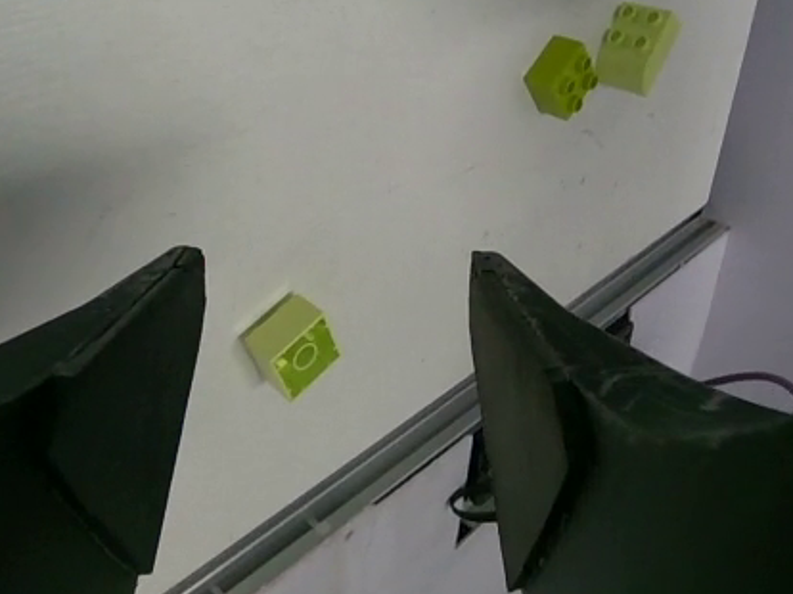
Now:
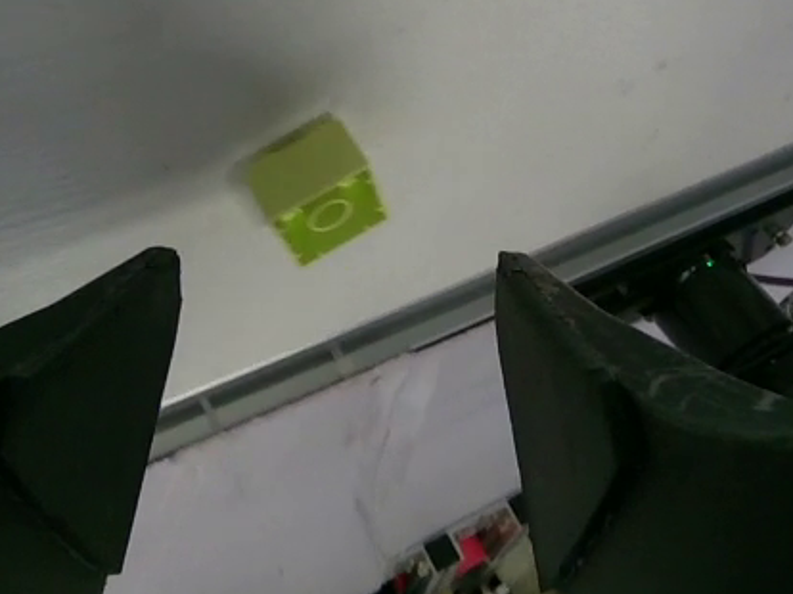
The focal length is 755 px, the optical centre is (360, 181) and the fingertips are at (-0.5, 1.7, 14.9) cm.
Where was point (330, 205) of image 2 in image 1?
[304, 349]
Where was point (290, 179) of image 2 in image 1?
[275, 334]
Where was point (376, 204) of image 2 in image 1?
[332, 344]
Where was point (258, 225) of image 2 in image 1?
[252, 386]
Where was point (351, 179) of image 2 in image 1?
[314, 326]
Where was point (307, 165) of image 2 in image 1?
[284, 323]
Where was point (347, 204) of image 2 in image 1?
[314, 346]
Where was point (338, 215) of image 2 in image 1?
[310, 356]
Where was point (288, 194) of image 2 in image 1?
[277, 344]
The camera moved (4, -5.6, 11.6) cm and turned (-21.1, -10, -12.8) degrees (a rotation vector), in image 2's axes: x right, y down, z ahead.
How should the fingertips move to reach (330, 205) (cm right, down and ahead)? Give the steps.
Match in image 1: (304, 349)
Lens distortion: small
With the camera's turn undone = (304, 349) rotated by (21.1, 10, 12.8) degrees = (432, 67)
Disparity in y = 67 − 205 = -138 px
Pixels from centre = 67 − 181 = -114 px
Depth = (focal length × move down − pixels from centre × move ahead) / disparity = (755 × (-5.6) − (-114) × 11.6) / (-138) = (-4228 − (-1322.4)) / (-138) = -2905.6 / (-138) = 21.1 cm
Right of the camera = (x − centre x) × depth / focal length = (330 − 360) × 21.1 / 755 = -0.8 cm
Down from the camera = (y − centre y) × depth / focal length = (205 − 181) × 21.1 / 755 = 0.7 cm
From the fingertips = (right, down, depth) − fingertips = (-0.8, 0.7, 21.1) − (-0.5, 1.7, 14.9) = (-0.3, -1.0, 6.2) cm
Would closing now pinch that exact spot? no
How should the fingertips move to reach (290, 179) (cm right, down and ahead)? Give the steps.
Match in image 1: (275, 334)
Lens distortion: small
With the camera's turn undone = (275, 334) rotated by (21.1, 10, 12.8) degrees = (407, 47)
Disparity in y = 47 − 179 = -132 px
Pixels from centre = 47 − 181 = -134 px
Depth = (focal length × move down − pixels from centre × move ahead) / disparity = (755 × (-5.6) − (-134) × 11.6) / (-132) = (-4228 − (-1554.4)) / (-132) = -2673.6 / (-132) = 20.3 cm
Right of the camera = (x − centre x) × depth / focal length = (290 − 360) × 20.3 / 755 = -1.9 cm
Down from the camera = (y − centre y) × depth / focal length = (179 − 181) × 20.3 / 755 = -0.1 cm
From the fingertips = (right, down, depth) − fingertips = (-1.9, -0.1, 20.3) − (-0.5, 1.7, 14.9) = (-1.4, -1.8, 5.4) cm
Would closing now pinch that exact spot? no
